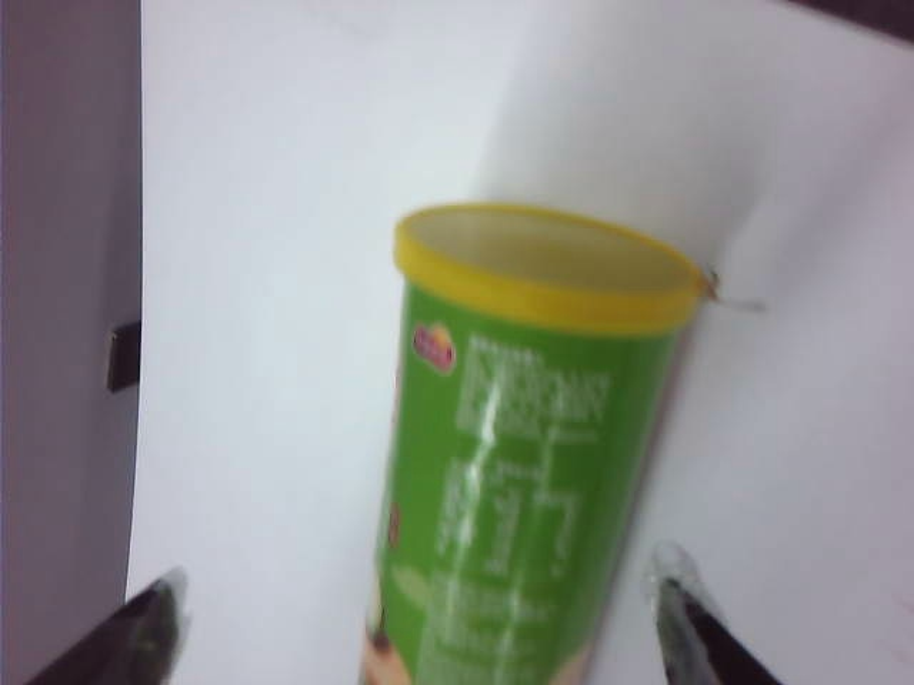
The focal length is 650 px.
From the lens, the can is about 12.2 cm away.
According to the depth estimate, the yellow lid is 13.3 cm from the camera.
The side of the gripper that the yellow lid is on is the right.
